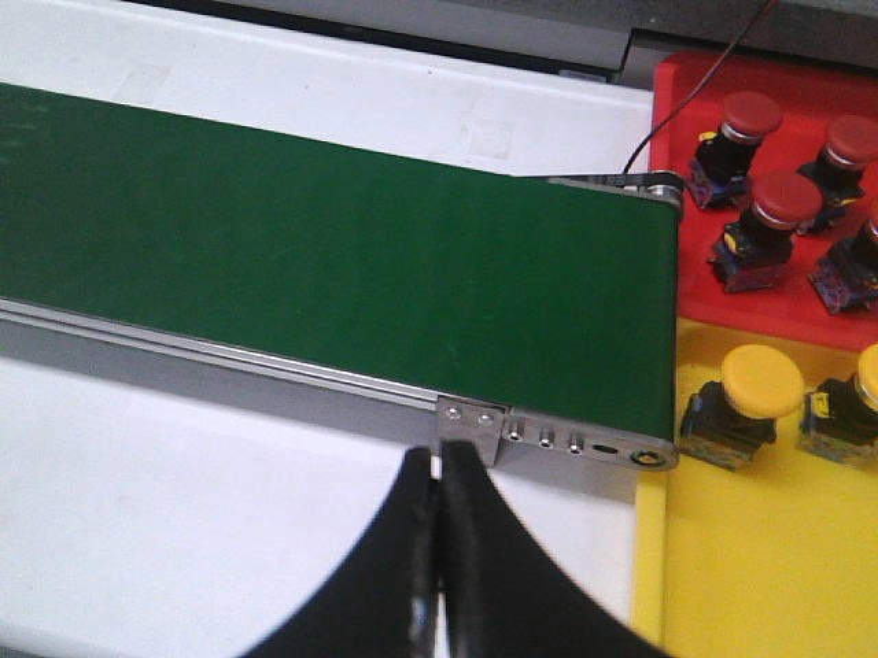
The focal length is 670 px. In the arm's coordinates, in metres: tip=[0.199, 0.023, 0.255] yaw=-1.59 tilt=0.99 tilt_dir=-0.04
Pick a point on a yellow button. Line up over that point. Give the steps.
Yellow button: at (763, 383)
Spot straight below the gripper: below the picture
Gap right in the picture ≈ 0.152 m
Gap up in the picture ≈ 0.117 m
Picture right, in the arm's axes = (cos(yaw), sin(yaw)) = (cos(-1.59), sin(-1.59)) = (-0.019, -1.000)
Picture up, in the arm's axes = (-sin(yaw), cos(yaw)) = (1.000, -0.019)
Move = gap right × picture right + gap up × picture up = 0.152 × (-0.019, -1.000) + 0.117 × (1.000, -0.019) = (0.114, -0.154) m
Goal = tip + move = (0.199, 0.023) + (0.114, -0.154) = (0.313, -0.131) m
Length of the move = √(0.114² + (-0.154)²) = 0.192 m
Already lined up (within 0.02 m)? 0.192 ≥ 0.02, so no
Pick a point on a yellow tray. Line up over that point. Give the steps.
Yellow tray: at (757, 555)
Spot straight below the gripper: below the picture
Gap right in the picture ≈ 0.164 m
Gap up in the picture ≈ 0.062 m
Picture right, in the arm's axes = (cos(yaw), sin(yaw)) = (cos(-1.59), sin(-1.59)) = (-0.019, -1.000)
Picture up, in the arm's axes = (-sin(yaw), cos(yaw)) = (1.000, -0.019)
Move = gap right × picture right + gap up × picture up = 0.164 × (-0.019, -1.000) + 0.062 × (1.000, -0.019) = (0.059, -0.165) m
Goal = tip + move = (0.199, 0.023) + (0.059, -0.165) = (0.258, -0.142) m
Length of the move = √(0.059² + (-0.165)²) = 0.175 m
Already lined up (within 0.02 m)? 0.175 ≥ 0.02, so no
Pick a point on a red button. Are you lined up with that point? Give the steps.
Red button: at (751, 113)
Spot straight below the gripper: below the picture
Gap right in the picture ≈ 0.196 m
Gap up in the picture ≈ 0.306 m
Picture right, in the arm's axes = (cos(yaw), sin(yaw)) = (cos(-1.59), sin(-1.59)) = (-0.019, -1.000)
Picture up, in the arm's axes = (-sin(yaw), cos(yaw)) = (1.000, -0.019)
Move = gap right × picture right + gap up × picture up = 0.196 × (-0.019, -1.000) + 0.306 × (1.000, -0.019) = (0.302, -0.202) m
Goal = tip + move = (0.199, 0.023) + (0.302, -0.202) = (0.501, -0.179) m
Length of the move = √(0.302² + (-0.202)²) = 0.363 m
Lined up (within 0.02 m)? 0.363 ≥ 0.02, so no
